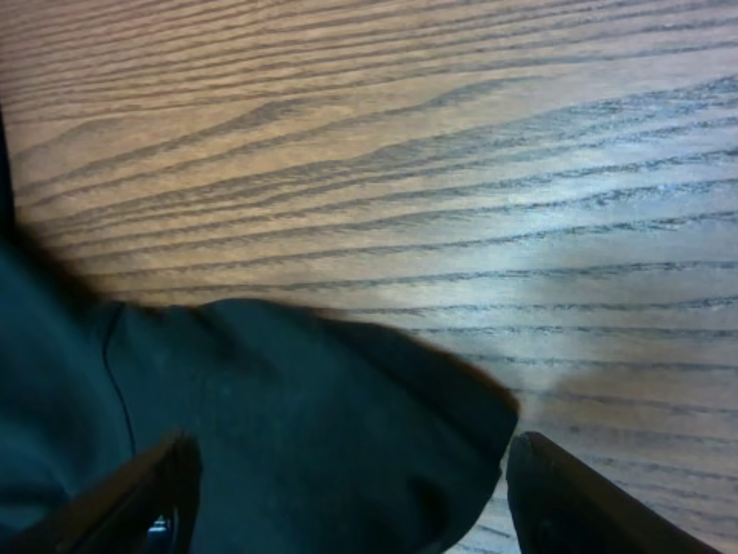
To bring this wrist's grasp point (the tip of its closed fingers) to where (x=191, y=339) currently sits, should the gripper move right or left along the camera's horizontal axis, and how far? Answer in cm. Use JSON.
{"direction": "left", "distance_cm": 6.2}

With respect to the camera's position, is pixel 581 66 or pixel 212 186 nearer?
pixel 581 66

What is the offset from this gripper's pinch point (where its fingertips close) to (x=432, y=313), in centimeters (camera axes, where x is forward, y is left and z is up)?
(6.1, -2.3, 2.3)

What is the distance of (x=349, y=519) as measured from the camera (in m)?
0.153

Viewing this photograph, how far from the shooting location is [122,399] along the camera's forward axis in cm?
19.1

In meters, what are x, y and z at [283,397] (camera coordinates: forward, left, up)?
(0.165, 0.028, -0.040)

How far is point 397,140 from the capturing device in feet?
0.532

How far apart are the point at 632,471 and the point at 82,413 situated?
0.201m

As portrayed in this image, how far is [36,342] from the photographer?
0.217 m

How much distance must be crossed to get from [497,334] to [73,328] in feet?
0.563

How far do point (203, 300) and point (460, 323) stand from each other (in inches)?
3.93

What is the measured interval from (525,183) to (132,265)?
0.521 feet

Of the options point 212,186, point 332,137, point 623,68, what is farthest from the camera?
point 212,186

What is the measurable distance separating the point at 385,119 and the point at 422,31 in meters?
0.030

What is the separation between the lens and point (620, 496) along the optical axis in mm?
67

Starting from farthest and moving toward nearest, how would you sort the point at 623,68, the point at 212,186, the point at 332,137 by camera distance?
the point at 212,186, the point at 332,137, the point at 623,68

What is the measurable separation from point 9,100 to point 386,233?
0.713ft

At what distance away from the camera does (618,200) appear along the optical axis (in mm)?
137

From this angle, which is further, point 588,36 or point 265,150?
point 265,150

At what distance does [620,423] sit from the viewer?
0.135 meters

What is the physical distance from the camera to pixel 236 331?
0.178 metres

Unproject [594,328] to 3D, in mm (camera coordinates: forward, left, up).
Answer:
(138, -62, -14)

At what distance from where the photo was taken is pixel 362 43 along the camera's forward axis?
0.168 m

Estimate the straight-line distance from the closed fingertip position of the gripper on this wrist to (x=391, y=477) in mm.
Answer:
62

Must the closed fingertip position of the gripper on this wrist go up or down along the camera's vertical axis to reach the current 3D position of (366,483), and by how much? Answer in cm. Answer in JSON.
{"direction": "down", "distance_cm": 2.9}

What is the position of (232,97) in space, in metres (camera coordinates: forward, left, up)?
(0.189, 0.052, 0.069)

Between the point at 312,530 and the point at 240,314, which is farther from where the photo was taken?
the point at 240,314
